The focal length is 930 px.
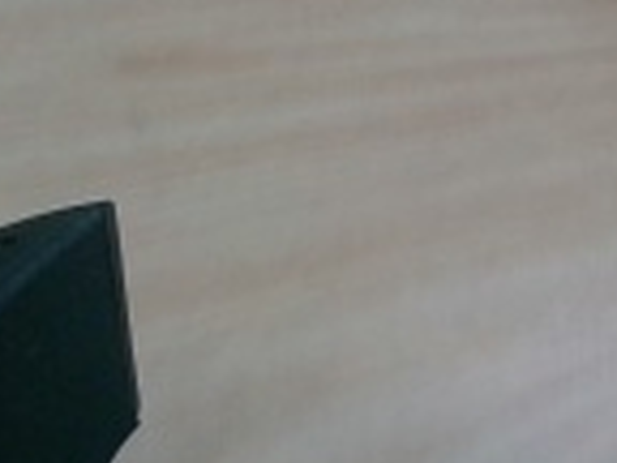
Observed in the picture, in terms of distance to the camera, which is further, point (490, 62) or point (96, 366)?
point (490, 62)

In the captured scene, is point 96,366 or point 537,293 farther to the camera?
point 537,293

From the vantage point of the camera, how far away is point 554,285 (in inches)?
6.46

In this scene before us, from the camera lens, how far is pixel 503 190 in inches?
7.09

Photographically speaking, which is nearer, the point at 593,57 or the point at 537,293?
the point at 537,293

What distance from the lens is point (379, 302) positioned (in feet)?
0.524

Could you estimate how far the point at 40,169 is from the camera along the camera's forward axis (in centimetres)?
17.7

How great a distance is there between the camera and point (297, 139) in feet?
0.611

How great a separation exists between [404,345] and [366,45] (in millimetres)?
82

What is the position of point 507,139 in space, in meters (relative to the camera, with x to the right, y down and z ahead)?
(0.042, -0.019, 0.190)

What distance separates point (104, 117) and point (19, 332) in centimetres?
11.3

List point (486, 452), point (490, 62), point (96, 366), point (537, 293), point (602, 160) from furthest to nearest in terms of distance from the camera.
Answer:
point (490, 62) > point (602, 160) > point (537, 293) > point (486, 452) > point (96, 366)

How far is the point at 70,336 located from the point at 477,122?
4.94 inches

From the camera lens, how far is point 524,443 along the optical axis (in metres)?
0.142

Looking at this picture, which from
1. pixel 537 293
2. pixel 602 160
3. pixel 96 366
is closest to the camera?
pixel 96 366

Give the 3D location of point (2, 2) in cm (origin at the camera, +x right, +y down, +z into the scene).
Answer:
(-6.2, -4.8, 21.1)

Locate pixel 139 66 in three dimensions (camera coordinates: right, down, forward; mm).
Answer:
(-33, -34, 199)

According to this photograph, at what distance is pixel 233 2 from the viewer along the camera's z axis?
218mm

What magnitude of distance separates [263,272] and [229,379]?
2.2 centimetres

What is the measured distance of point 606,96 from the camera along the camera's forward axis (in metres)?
0.204

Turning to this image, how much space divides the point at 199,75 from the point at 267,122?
19 mm

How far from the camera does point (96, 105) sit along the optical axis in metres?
0.190

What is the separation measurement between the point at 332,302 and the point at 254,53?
0.227ft
